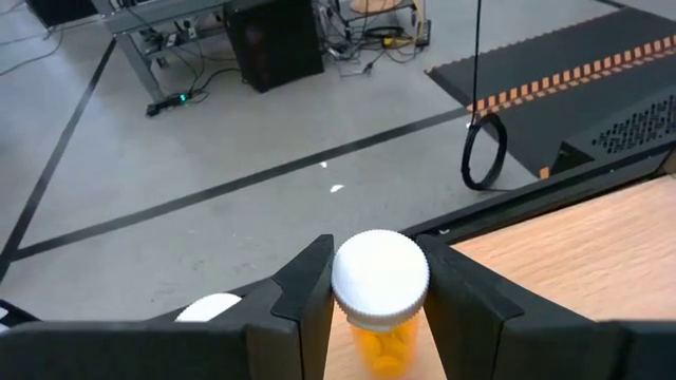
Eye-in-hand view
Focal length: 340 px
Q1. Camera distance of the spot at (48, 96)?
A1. 2583 mm

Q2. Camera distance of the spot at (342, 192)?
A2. 1408 mm

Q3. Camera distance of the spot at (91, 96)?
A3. 2469 mm

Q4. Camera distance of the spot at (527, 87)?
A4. 1702 mm

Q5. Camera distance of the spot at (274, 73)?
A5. 2035 mm

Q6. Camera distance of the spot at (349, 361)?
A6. 138 mm

